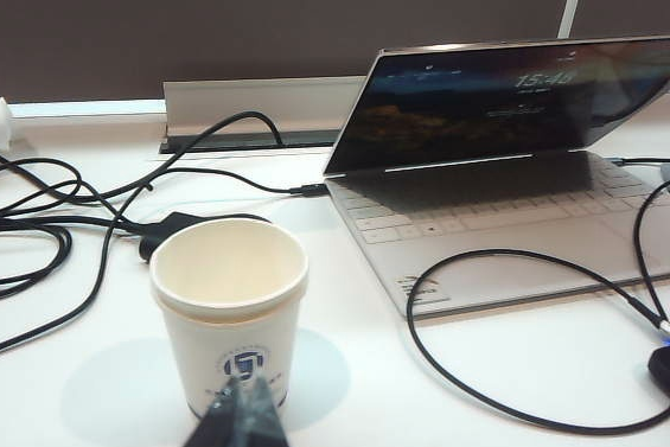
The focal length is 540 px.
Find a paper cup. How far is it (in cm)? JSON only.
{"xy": [233, 310], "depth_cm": 22.3}
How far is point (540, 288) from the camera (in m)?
0.373
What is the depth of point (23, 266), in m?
0.409
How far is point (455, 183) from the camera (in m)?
0.511
